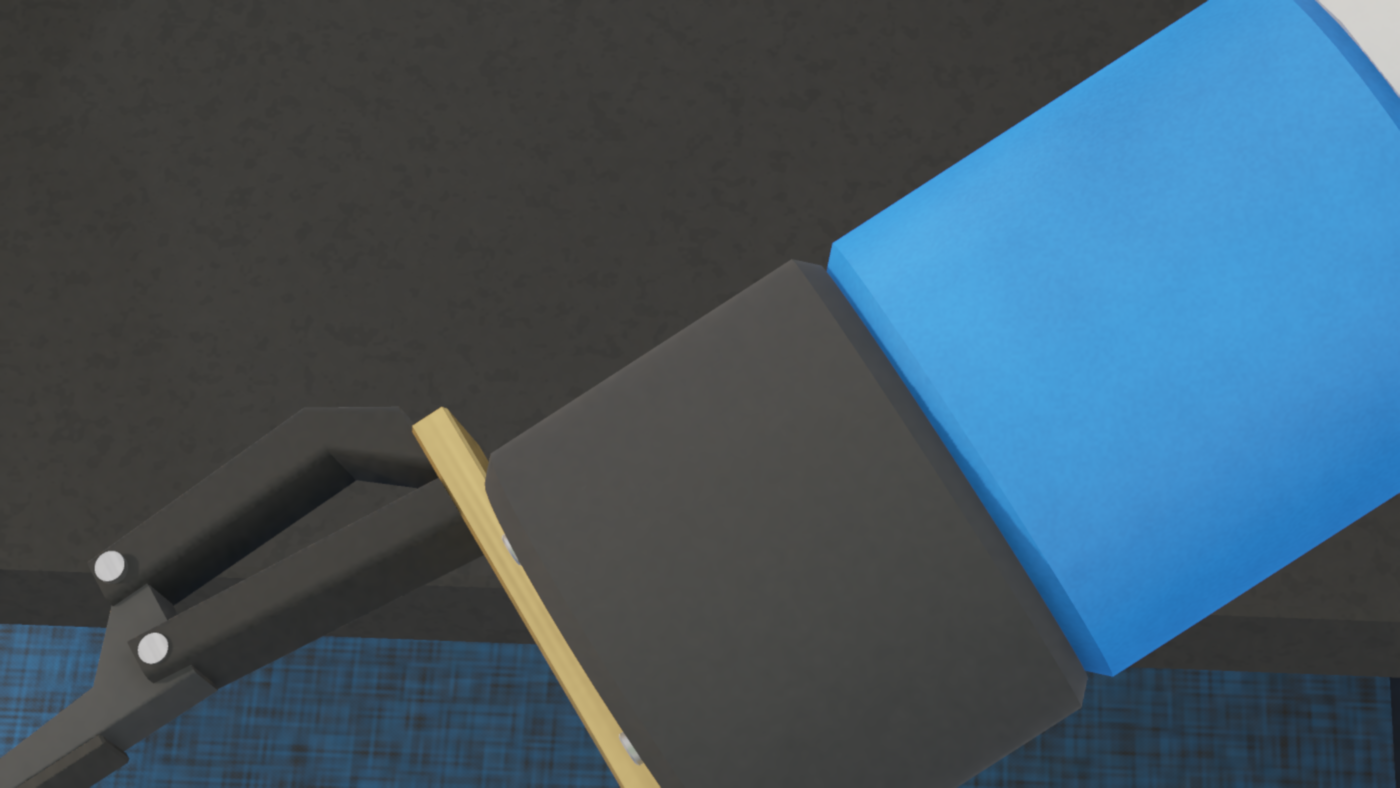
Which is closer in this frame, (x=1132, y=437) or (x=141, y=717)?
(x=1132, y=437)

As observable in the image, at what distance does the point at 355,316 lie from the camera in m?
0.933

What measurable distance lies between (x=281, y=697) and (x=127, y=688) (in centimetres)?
102.3

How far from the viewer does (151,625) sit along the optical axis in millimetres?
550

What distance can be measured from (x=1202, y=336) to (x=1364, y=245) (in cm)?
2.4

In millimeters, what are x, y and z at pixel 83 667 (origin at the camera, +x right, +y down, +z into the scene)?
(-253, 112, 1572)

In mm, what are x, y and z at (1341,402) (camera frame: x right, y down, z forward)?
(84, 1, 501)

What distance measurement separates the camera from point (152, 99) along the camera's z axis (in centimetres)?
97.1

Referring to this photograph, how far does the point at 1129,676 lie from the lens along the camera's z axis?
156.4 cm

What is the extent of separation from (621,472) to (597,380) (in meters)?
0.417

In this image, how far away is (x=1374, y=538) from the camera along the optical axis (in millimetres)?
896

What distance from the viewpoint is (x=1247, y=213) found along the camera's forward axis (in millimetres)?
497

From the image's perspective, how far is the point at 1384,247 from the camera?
49.6 centimetres

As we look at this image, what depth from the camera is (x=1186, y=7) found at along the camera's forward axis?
983 millimetres

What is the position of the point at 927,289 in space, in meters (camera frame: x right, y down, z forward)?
(0.030, -0.014, 0.505)

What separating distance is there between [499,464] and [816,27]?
0.475 m

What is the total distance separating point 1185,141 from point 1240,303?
0.023 meters

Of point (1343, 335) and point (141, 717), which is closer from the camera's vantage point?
point (1343, 335)

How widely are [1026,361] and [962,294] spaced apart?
1.3cm

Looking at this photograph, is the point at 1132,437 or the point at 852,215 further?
the point at 852,215

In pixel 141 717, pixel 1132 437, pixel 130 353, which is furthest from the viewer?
pixel 130 353

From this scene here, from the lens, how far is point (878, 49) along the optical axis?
0.977m

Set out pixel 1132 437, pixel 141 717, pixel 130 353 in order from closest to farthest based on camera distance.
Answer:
pixel 1132 437
pixel 141 717
pixel 130 353
